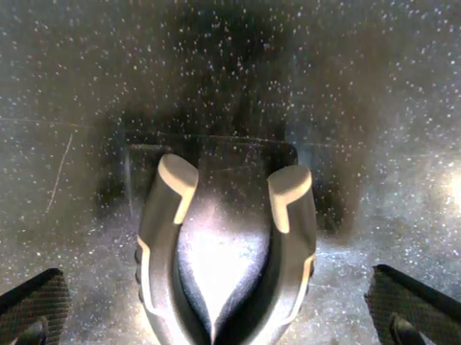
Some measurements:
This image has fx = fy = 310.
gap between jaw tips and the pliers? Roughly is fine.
25 mm
